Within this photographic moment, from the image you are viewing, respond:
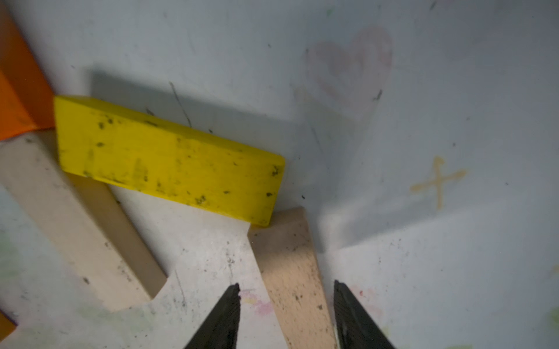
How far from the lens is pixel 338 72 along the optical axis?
0.271ft

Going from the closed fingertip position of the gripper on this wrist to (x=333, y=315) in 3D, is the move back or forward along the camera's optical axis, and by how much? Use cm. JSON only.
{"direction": "forward", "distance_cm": 2.9}

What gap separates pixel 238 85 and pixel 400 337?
6.94 inches

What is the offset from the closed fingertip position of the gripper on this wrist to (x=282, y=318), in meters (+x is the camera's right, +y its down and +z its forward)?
(-0.001, 0.020, 0.013)

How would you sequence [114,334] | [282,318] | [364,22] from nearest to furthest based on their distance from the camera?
[364,22] < [282,318] < [114,334]

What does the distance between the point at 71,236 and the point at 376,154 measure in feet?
0.493

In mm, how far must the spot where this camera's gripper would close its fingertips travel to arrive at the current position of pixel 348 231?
45

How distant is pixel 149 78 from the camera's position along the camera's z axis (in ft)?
0.273

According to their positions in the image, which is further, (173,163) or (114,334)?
(114,334)

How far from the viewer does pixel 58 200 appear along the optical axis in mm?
88

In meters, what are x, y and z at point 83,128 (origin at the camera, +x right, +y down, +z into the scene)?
(-0.078, -0.020, 0.077)

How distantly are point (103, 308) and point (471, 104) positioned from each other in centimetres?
23.3

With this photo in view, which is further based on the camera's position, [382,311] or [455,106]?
[382,311]

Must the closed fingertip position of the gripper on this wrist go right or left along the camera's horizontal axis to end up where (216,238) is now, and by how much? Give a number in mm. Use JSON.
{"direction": "left", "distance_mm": 37}

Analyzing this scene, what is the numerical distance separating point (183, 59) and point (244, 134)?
0.122 feet

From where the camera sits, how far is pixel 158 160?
82 millimetres

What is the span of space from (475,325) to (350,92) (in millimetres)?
164

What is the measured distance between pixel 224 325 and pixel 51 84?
0.386 ft

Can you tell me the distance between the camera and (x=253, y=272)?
117 mm

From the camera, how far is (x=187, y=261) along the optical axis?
11.5 cm

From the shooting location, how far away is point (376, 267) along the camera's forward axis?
0.376 ft

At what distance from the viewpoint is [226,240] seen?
11.0 cm

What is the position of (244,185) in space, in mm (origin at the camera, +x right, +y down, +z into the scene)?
(-16, 2, 86)

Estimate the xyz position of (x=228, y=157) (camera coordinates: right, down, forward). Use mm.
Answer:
(-22, -9, 82)

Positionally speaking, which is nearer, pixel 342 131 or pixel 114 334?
pixel 342 131

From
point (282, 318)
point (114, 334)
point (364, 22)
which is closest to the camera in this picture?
point (364, 22)

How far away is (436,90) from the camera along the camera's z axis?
0.276 ft
